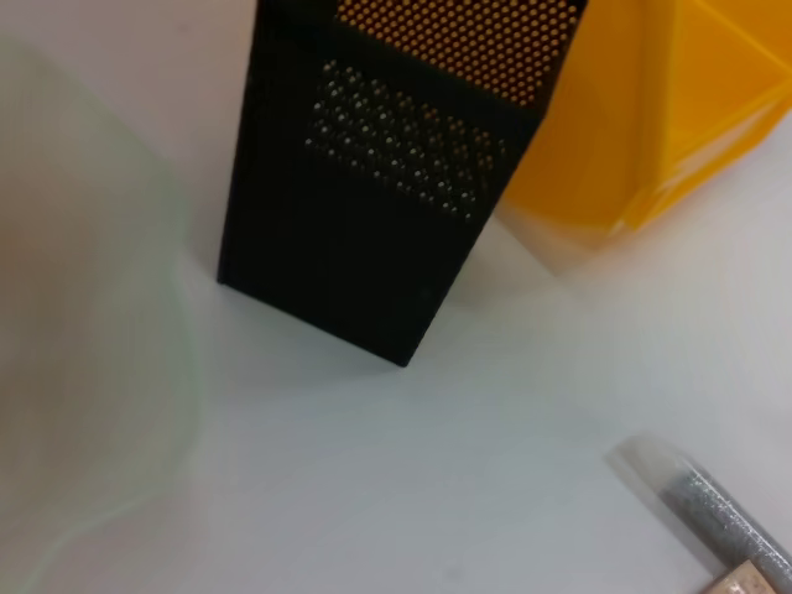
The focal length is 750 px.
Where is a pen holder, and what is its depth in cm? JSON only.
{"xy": [385, 186], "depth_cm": 20.0}
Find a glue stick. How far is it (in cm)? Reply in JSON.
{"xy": [717, 514], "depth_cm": 24.5}
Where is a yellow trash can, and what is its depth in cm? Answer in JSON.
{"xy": [644, 137], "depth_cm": 24.4}
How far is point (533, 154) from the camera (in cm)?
28.5
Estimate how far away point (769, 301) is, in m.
0.33
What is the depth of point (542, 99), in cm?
18.0
